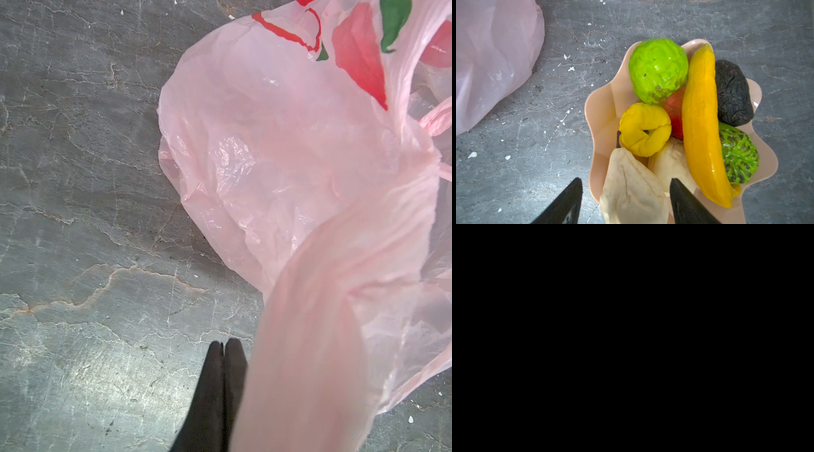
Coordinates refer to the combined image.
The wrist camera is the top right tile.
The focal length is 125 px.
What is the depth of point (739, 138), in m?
0.144
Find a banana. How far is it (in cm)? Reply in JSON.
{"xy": [702, 119], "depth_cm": 12.6}
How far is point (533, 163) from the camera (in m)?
0.200
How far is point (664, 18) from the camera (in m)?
0.257
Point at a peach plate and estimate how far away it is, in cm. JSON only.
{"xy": [599, 108], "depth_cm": 16.3}
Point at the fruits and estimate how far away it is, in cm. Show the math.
Location: (645, 128)
Endpoints: (619, 125), (670, 134)
Span in pixels = √((670 - 619)² + (134 - 125)²) = 52 px
Actual span ≈ 6.3 cm
Distance from the camera = focal length × actual span / span in pixels = 125 × 6.3 / 52 = 15.1 cm
